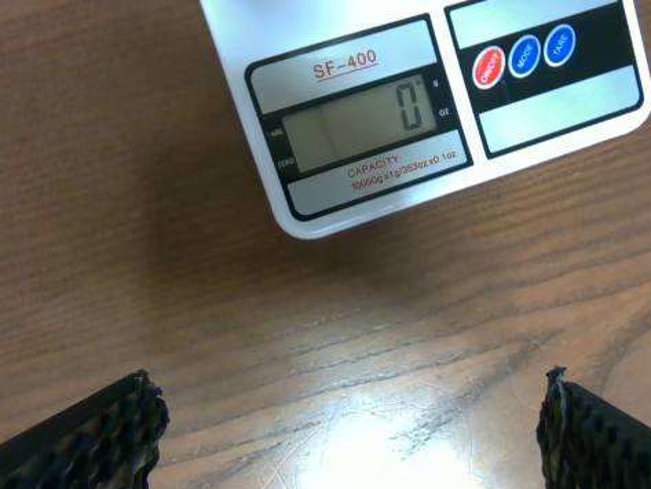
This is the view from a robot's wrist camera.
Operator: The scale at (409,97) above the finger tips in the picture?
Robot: yes
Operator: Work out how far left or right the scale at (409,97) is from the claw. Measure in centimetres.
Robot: 2.0 to the right
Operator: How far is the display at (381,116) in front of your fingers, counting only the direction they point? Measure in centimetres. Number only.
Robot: 9.0
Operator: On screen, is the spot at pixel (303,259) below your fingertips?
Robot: no
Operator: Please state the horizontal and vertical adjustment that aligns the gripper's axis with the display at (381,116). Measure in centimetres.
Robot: 1.0 to the right, then 4.5 up
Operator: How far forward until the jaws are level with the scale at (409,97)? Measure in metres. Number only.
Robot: 0.093
